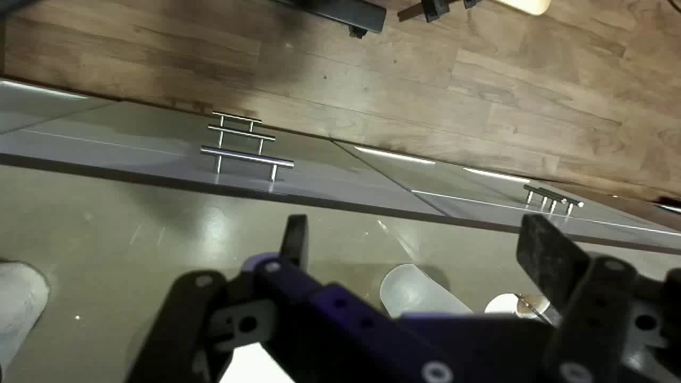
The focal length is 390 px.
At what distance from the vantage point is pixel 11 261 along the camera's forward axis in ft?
1.258

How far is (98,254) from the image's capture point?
1.326ft

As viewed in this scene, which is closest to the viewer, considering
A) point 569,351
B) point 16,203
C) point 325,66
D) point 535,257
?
point 569,351

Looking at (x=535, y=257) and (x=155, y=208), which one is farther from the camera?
(x=155, y=208)

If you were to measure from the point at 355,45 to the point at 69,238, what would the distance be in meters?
1.147

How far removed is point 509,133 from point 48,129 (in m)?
1.548

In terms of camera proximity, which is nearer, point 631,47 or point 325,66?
point 325,66

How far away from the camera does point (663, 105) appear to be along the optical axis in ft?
5.945

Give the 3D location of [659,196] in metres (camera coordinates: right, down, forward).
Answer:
(1.609, 0.020, 1.984)

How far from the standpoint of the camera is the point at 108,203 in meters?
0.394

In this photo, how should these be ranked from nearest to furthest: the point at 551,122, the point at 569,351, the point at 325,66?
1. the point at 569,351
2. the point at 325,66
3. the point at 551,122

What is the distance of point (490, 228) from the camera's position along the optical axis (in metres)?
0.545

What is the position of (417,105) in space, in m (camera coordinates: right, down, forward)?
(0.280, -0.329, 1.472)

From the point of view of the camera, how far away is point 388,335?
0.080 meters

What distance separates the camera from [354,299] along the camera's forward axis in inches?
3.68

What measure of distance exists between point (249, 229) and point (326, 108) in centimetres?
100.4

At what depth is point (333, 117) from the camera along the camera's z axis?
140.2 cm

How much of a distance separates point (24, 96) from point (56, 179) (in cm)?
63.6

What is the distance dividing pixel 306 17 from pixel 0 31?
2.836 feet

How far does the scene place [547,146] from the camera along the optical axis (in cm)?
169.6

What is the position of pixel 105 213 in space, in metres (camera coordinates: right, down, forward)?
(-0.241, 0.021, 0.395)

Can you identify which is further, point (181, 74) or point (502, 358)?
point (181, 74)

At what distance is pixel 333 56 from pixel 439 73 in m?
0.415
